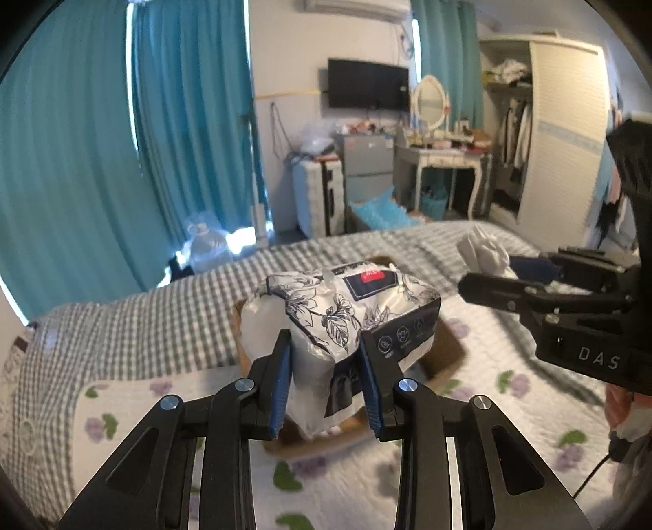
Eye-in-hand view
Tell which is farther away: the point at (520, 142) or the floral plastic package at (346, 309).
The point at (520, 142).
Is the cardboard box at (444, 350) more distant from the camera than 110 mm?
Yes.
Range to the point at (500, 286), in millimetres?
~107 mm.
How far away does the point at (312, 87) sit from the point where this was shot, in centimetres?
~151.9 cm.
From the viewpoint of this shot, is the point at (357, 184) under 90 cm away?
No.
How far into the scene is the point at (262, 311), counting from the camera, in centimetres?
~12.3 cm.
